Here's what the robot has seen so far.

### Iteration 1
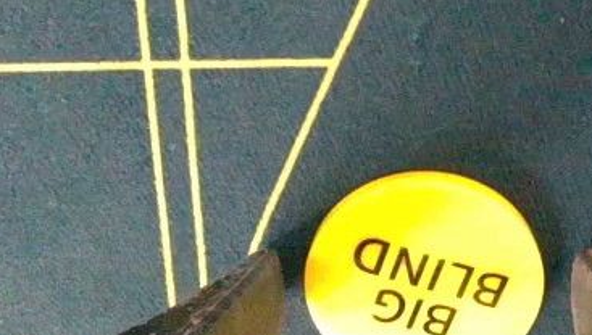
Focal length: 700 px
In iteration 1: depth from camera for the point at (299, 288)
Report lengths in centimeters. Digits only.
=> 15.5
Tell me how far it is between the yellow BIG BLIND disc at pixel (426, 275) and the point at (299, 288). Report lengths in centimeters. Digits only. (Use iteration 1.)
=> 2.9

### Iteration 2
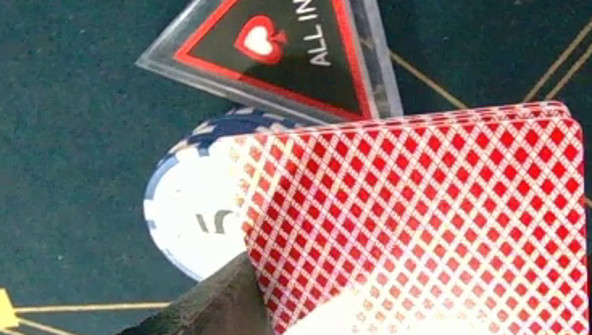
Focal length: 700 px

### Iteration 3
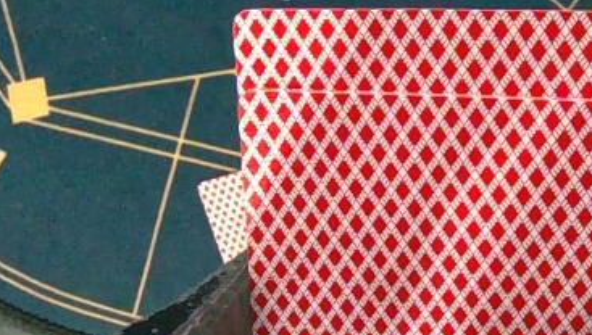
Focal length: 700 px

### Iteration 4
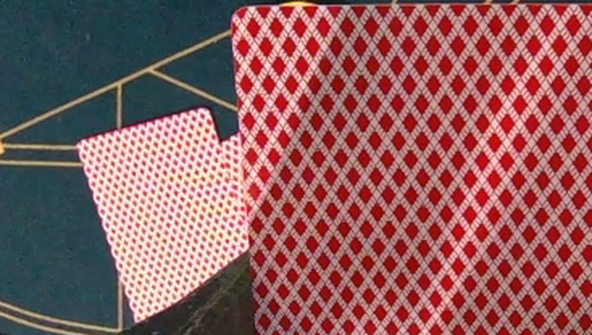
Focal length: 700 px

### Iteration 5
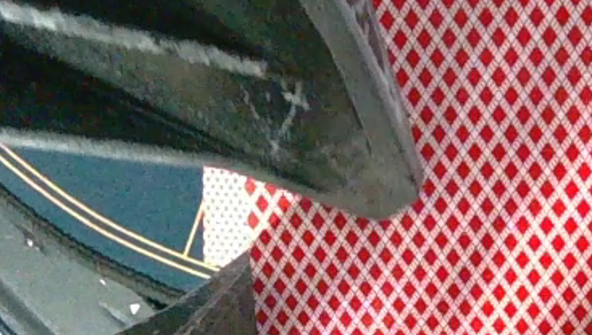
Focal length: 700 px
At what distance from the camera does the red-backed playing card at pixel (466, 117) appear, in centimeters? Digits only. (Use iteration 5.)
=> 11.0
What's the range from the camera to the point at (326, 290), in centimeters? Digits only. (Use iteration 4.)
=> 12.2
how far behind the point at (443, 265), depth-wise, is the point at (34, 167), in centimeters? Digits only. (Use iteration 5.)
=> 20.9
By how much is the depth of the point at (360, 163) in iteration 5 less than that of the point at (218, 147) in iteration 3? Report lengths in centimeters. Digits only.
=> 20.1
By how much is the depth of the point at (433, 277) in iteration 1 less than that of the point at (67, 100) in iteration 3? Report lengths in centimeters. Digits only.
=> 16.6
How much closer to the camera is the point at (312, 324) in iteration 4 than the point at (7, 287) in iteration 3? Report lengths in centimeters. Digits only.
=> 20.2
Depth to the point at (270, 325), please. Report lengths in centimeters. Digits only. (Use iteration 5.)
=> 12.9
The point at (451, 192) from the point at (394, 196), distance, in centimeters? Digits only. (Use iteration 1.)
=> 1.1
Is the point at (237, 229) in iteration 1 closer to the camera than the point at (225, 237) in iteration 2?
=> Yes.
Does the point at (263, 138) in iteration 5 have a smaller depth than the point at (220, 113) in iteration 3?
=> Yes.
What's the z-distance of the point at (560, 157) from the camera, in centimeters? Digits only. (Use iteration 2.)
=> 10.6
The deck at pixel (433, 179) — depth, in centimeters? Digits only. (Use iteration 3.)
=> 11.0
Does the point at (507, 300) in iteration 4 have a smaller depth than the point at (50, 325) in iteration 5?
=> Yes.
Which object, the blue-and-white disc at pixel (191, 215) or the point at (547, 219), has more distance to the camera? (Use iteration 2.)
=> blue-and-white disc at pixel (191, 215)
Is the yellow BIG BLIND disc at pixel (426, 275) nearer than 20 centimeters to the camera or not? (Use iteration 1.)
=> Yes.
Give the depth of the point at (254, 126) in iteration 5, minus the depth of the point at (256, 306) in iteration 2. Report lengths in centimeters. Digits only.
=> -3.6
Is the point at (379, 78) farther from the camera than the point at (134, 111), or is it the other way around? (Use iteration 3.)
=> point at (134, 111)
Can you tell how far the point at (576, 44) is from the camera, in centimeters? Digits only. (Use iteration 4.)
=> 10.1
